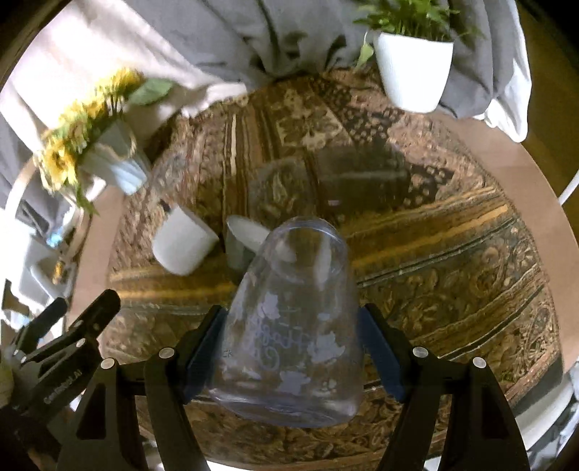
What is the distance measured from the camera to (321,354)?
0.264ft

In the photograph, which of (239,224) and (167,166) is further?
(167,166)

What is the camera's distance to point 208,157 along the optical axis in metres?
0.36

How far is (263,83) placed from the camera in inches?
15.15

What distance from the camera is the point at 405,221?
0.723ft

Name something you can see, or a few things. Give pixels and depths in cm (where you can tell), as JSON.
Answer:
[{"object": "clear glass cup", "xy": [289, 326]}, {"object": "patterned cloth", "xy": [434, 272], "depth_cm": 19.0}]

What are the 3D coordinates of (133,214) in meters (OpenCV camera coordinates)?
(-0.319, -0.066, 0.361)

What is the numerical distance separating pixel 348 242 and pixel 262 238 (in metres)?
0.09

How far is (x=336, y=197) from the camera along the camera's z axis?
0.837 feet

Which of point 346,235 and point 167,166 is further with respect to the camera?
point 167,166

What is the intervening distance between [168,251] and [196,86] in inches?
15.93

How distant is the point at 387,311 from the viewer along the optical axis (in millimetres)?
188

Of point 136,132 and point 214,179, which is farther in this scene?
point 136,132

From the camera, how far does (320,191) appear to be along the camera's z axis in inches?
10.37

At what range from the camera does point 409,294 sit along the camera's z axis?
0.19m

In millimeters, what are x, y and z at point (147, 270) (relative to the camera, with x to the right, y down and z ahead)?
(-219, 36, 284)

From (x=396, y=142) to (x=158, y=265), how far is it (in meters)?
0.39

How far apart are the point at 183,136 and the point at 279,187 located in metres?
0.35
